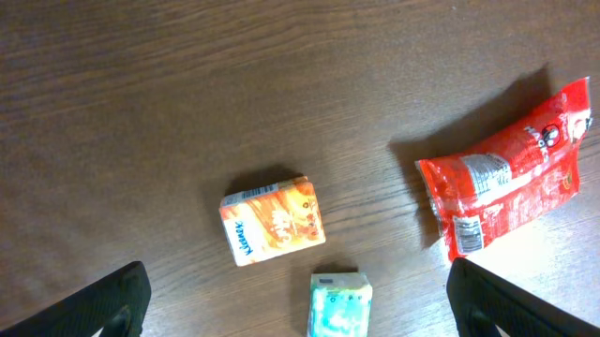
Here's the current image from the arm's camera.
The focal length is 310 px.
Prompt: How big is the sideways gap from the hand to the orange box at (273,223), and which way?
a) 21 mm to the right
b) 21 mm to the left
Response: b

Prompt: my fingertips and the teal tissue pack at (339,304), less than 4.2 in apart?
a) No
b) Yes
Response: a

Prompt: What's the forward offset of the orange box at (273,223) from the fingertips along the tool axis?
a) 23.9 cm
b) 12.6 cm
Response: b

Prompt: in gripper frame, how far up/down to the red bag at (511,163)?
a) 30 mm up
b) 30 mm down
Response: b

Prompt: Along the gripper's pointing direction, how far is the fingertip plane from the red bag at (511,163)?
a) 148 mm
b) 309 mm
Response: a

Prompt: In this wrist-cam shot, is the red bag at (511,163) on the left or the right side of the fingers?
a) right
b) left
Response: a

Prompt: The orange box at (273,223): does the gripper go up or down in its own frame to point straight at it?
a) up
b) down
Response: b

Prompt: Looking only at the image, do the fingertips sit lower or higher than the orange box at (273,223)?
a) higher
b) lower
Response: b

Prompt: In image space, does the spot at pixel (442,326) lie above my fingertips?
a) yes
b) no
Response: b

